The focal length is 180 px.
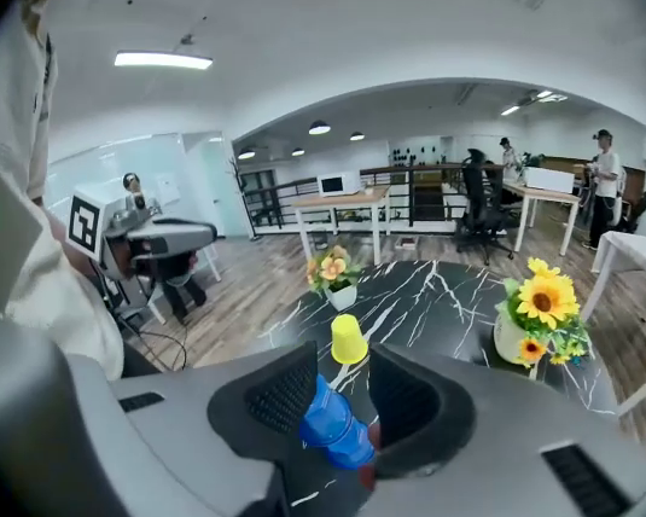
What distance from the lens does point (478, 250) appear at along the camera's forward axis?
1.76 m

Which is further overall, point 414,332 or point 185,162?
point 185,162

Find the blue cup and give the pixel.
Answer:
(335, 424)

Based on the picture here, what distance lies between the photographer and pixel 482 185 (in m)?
1.29

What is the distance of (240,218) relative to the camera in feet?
12.28

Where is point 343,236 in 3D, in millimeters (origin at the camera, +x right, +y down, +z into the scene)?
(345, -378, 3038)

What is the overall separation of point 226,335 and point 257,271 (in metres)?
1.11

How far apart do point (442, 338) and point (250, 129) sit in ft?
13.04

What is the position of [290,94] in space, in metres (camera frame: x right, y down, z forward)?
(-0.589, -2.606, 2.316)

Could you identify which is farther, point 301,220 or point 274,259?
point 274,259

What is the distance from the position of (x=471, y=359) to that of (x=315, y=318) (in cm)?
36.5

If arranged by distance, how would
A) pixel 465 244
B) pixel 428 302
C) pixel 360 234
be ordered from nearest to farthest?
pixel 428 302 < pixel 465 244 < pixel 360 234

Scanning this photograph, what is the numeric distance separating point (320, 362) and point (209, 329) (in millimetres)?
1714

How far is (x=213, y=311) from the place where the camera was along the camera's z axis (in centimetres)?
182.5

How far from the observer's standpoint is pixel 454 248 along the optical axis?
1942 mm

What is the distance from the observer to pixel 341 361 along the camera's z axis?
33.4cm

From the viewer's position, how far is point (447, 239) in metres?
2.17

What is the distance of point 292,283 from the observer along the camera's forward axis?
2031mm
